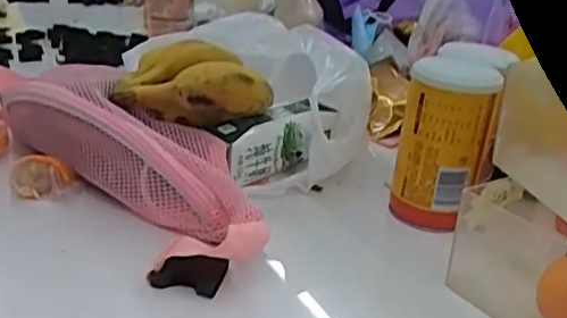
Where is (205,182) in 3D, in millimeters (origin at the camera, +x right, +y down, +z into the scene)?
(-54, 16, 446)

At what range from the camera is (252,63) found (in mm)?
580

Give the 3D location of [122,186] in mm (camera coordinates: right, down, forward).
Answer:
(-121, 21, 484)

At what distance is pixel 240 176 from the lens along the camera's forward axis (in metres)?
0.532

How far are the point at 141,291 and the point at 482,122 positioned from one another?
26.6cm

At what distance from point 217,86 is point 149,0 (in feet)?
1.791

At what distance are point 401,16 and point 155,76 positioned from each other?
38.4 centimetres

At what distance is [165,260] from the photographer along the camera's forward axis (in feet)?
1.308

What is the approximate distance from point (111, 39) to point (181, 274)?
597 millimetres

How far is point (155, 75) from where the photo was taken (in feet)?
1.675

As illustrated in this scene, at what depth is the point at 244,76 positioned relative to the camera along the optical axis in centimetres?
51.1

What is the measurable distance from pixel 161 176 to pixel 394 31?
420 millimetres

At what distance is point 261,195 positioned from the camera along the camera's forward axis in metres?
0.525

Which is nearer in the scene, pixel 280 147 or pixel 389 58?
pixel 280 147

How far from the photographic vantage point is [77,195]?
497mm

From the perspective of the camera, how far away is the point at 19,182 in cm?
48.7

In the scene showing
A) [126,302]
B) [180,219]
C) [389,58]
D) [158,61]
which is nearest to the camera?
[126,302]

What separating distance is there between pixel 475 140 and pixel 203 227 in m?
0.207

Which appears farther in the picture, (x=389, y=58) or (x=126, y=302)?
(x=389, y=58)

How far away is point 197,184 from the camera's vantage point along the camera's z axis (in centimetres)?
44.9

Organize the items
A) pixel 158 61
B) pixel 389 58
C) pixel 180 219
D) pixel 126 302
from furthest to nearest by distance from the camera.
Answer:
pixel 389 58
pixel 158 61
pixel 180 219
pixel 126 302

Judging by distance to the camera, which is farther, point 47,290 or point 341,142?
point 341,142

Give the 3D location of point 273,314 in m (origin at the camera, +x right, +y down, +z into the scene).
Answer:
(-0.006, 0.094, 0.393)
